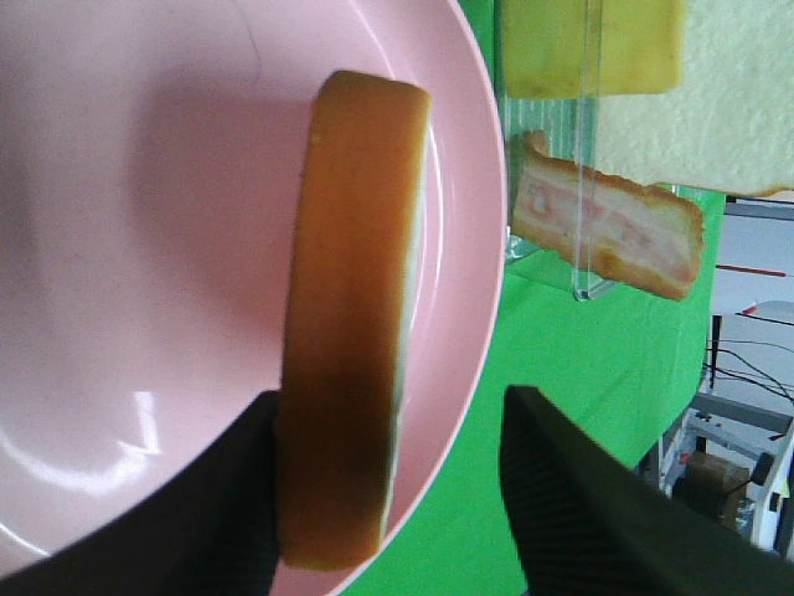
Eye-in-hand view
**Quick question, how long is the bread seen at 360,211? Answer in cm. Round it.**
8

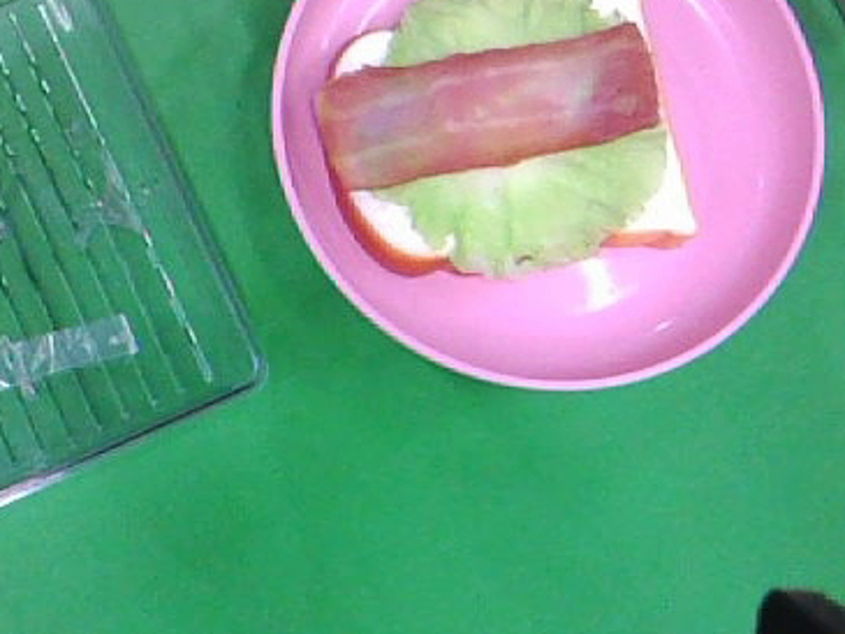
**Quick question, how long is the reddish bacon strip seen at 452,114? Answer in cm. Round it.**
13

